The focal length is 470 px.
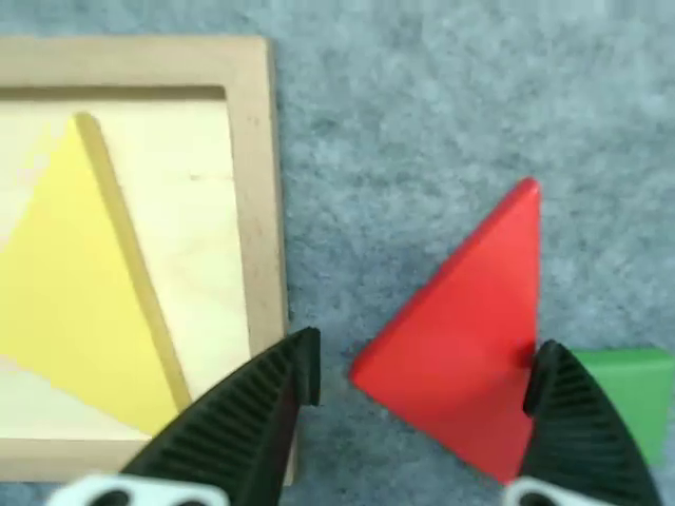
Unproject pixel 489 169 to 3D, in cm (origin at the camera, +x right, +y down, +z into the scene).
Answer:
(3.3, -2.0, 11.2)

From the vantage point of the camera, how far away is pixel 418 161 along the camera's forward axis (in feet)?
0.368

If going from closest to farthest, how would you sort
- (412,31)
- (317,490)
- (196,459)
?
(196,459)
(412,31)
(317,490)

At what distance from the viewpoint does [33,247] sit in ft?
0.375

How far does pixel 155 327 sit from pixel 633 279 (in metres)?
0.121

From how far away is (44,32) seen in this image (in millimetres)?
107

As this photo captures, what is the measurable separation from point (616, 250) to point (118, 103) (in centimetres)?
12.2

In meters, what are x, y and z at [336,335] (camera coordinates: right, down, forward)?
(-0.004, 0.022, 0.129)

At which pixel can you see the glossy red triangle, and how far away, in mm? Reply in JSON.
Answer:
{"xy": [464, 317], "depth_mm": 115}

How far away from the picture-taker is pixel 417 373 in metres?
0.121

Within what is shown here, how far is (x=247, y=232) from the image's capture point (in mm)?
112

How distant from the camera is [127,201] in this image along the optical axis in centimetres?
11.6

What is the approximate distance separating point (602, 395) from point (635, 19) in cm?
7.9

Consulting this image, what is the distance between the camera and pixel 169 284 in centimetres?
12.1

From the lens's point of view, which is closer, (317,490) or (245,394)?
(245,394)

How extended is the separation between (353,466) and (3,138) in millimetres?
128

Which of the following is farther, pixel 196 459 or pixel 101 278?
pixel 101 278

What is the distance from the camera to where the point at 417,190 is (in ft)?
0.375
